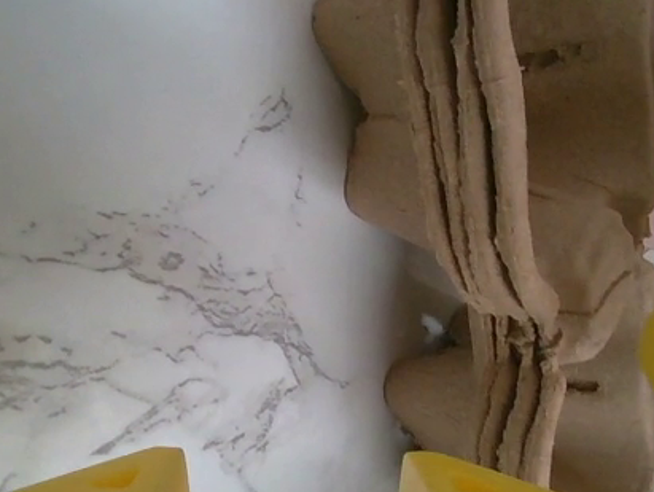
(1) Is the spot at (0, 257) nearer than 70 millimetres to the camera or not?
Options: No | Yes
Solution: No
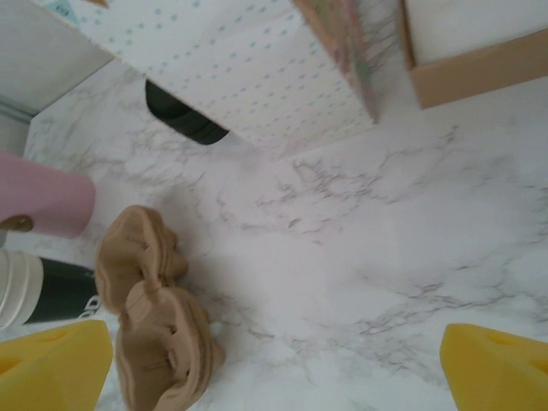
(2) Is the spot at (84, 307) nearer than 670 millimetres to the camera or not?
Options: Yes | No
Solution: Yes
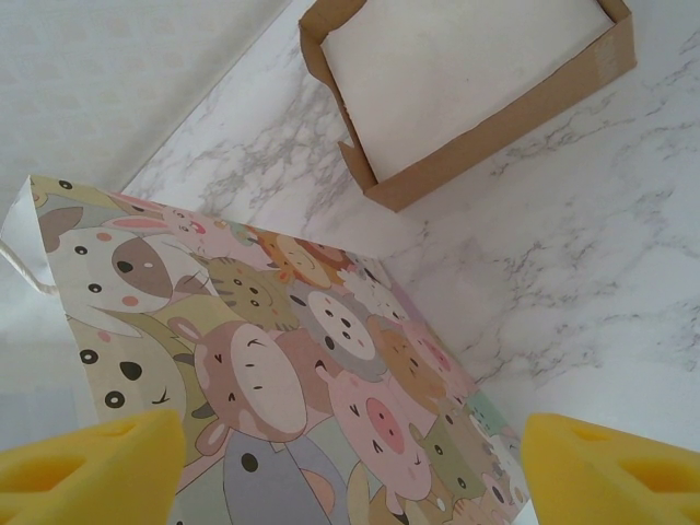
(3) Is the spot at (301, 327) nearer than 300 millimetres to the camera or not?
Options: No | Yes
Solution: Yes
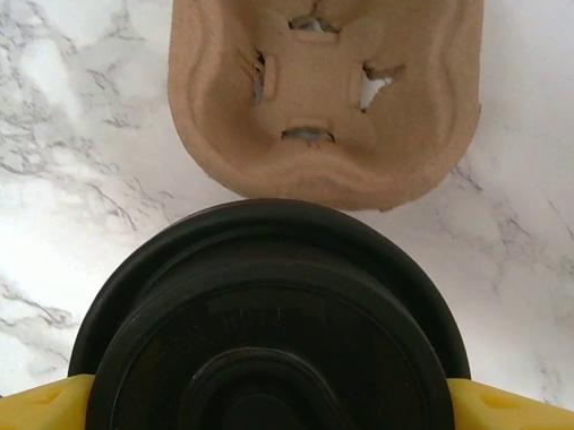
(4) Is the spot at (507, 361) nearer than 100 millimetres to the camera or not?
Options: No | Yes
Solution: No
